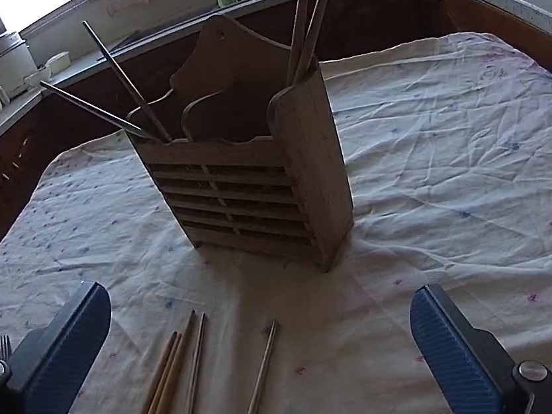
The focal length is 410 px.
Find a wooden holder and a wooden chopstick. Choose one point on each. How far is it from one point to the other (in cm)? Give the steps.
Wooden holder: pixel (254, 174), depth ≈ 27.1 cm
Wooden chopstick: pixel (261, 377), depth ≈ 23.7 cm
Gap across the image ≈ 12.9 cm
Depth gap = 27.1 − 23.7 = 3.4 cm
Total distance = √(gap across the image² + depth gap²) = √(12.9² + 3.4²) = 13.3 cm
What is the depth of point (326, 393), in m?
0.214
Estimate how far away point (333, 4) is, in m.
1.188
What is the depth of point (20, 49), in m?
1.648
